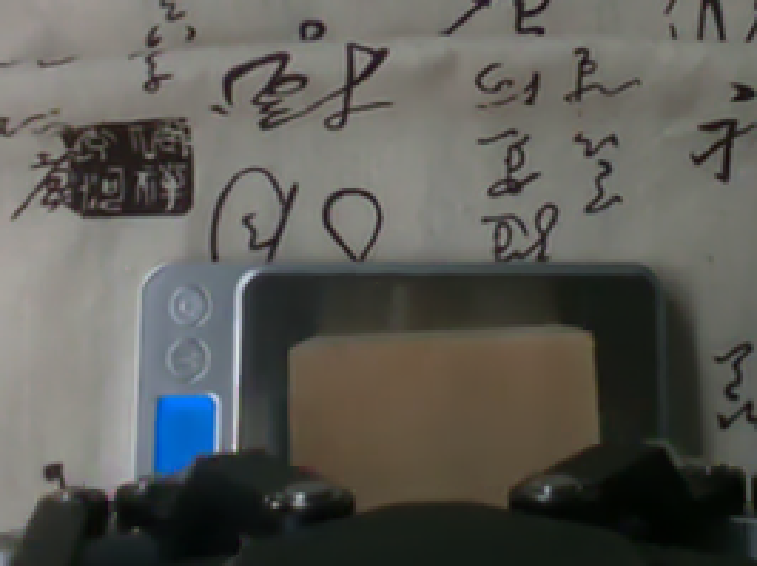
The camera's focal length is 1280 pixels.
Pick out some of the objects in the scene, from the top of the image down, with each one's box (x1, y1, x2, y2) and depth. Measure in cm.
silver digital scale: [134, 265, 669, 475]; 29.8 cm
brown cardboard box: [290, 327, 598, 509]; 23.7 cm

